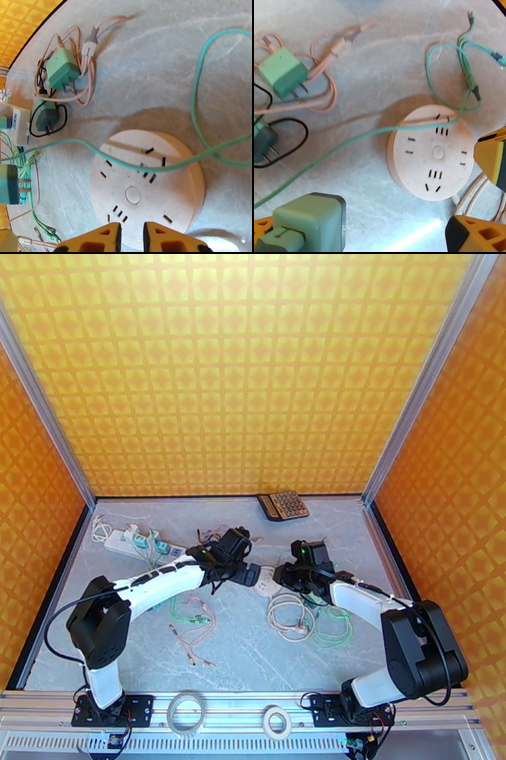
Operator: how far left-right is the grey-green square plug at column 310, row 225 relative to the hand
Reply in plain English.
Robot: Lining my fingers up with the grey-green square plug at column 310, row 225 takes a sideways move of 2.4 cm to the left.
